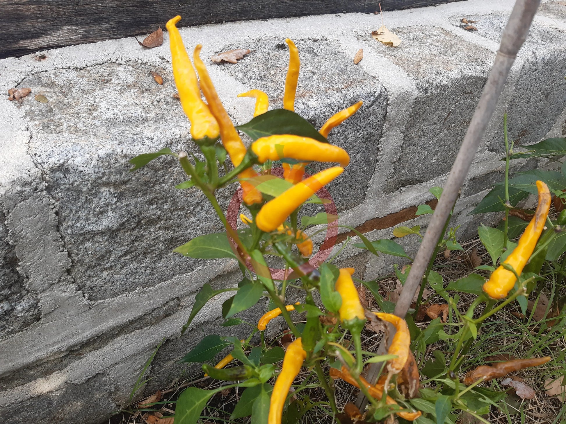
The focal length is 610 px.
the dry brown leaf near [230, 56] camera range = 56.0 cm
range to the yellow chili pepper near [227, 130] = 33.7 cm
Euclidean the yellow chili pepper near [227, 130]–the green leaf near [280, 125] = 3.0 cm
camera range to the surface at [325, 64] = 58.2 cm
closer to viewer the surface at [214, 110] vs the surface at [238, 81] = the surface at [214, 110]
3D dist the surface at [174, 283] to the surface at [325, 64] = 25.1 cm
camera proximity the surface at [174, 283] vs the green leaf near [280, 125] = the green leaf near [280, 125]
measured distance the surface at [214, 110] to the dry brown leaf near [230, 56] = 24.6 cm
